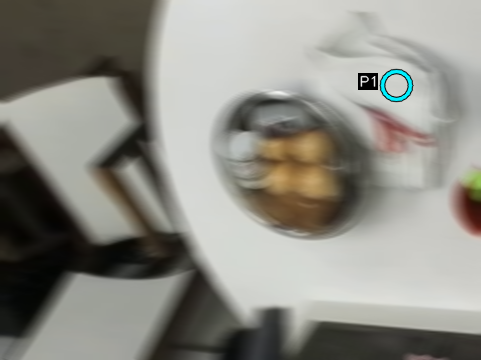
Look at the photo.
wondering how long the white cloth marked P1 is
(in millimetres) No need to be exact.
194 millimetres.
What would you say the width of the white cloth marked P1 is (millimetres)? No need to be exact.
124 millimetres.
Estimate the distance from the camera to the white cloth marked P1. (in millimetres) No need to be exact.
715 millimetres.
